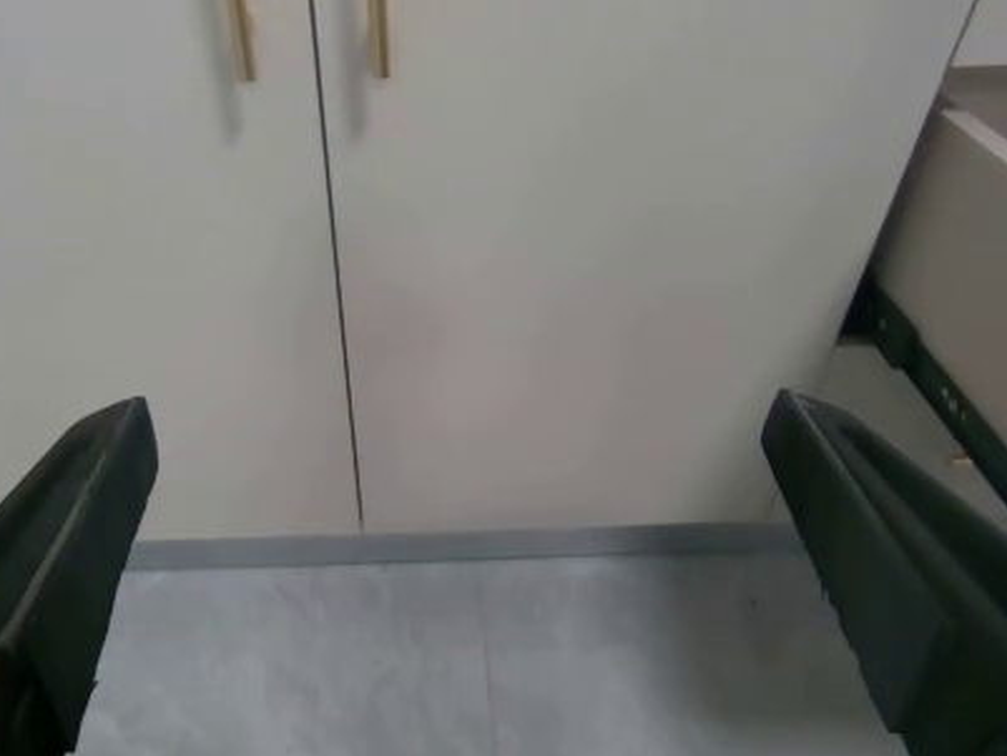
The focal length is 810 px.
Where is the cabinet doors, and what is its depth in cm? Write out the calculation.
Pixel: (357, 224)
Endpoints: (340, 263), (862, 263)
Apparent span = 862 - 340 = 522 px
True span ≈ 41.0 cm
Depth = focal length * true span / apparent span = 810 * 41.0 / 522 = 63.6 cm
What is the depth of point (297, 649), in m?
0.880
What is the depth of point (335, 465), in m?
0.766
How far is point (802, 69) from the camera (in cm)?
52.3
